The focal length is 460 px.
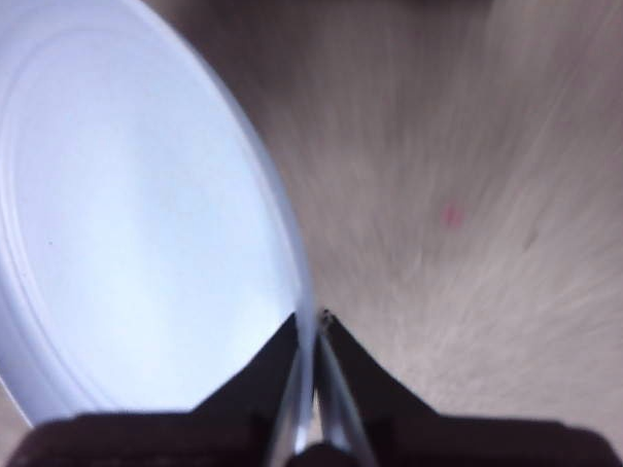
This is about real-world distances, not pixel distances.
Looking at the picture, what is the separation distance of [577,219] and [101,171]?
203 millimetres

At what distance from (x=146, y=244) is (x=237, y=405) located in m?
0.11

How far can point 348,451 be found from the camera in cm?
8.0

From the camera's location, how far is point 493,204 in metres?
0.22

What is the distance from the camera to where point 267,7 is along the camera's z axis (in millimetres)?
243

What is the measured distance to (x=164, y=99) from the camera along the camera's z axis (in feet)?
0.48

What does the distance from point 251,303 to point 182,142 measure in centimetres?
5.8

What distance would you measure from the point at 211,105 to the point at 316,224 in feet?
0.40

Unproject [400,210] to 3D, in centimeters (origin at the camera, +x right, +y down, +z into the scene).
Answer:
(4.5, -1.2, 23.7)

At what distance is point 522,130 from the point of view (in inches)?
8.42

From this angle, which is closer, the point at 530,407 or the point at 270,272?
the point at 270,272

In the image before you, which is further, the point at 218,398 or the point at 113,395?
the point at 113,395

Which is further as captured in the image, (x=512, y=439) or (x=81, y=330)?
(x=81, y=330)

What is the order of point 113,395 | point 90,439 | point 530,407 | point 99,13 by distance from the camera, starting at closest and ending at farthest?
1. point 90,439
2. point 99,13
3. point 113,395
4. point 530,407

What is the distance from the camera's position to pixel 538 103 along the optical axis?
0.690ft

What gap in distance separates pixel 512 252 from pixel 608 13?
0.361ft

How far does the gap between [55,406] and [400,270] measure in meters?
0.17

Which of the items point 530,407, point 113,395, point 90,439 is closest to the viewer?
point 90,439

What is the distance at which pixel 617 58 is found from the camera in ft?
0.65

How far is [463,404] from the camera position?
240 millimetres

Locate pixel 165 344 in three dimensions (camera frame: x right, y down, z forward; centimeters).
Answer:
(-5.7, 4.3, 18.3)

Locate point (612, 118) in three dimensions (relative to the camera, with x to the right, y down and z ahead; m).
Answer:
(0.131, -0.050, 0.202)

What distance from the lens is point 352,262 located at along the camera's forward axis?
24.8 cm
